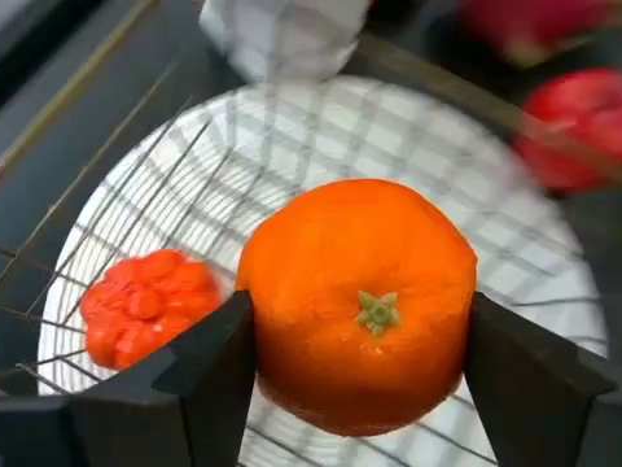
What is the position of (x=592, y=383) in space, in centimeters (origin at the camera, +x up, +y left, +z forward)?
(-2.2, -4.2, 6.1)

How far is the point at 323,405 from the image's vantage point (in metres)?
0.088

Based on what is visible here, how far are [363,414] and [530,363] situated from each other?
35 mm

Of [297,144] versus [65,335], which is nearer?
[65,335]

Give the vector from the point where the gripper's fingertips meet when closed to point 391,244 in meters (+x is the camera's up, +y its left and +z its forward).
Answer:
(0.018, -0.005, -0.019)

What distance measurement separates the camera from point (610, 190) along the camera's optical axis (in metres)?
0.312

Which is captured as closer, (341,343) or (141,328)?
(341,343)

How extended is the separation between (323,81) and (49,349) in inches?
9.87

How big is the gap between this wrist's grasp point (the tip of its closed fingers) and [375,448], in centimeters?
16.9

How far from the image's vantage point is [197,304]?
0.195m

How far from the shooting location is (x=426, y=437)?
24.4cm

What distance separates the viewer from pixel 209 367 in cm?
7.1

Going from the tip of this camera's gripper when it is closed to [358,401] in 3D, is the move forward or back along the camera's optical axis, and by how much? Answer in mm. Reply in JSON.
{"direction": "back", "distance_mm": 23}

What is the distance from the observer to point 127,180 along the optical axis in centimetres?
28.1

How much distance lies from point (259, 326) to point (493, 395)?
0.052 metres

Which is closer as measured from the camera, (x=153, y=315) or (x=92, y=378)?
(x=153, y=315)

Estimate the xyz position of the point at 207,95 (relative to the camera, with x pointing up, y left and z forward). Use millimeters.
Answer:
(101, 75, 309)

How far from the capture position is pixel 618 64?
35.0 centimetres

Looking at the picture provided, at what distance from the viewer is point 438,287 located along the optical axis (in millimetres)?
89

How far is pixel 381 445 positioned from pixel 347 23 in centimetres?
27.0

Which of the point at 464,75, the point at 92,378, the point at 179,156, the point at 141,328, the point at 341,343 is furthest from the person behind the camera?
the point at 464,75

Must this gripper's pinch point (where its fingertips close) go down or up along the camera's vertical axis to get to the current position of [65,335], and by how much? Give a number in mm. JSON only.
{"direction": "down", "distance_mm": 39}

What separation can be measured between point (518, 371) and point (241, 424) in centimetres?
5.9

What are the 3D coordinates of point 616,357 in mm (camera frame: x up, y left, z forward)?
(-83, -205, 274)

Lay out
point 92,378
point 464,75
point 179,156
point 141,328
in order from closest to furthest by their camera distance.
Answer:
point 141,328, point 92,378, point 179,156, point 464,75

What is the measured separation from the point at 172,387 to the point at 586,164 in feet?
0.917

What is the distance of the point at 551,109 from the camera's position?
0.266 meters
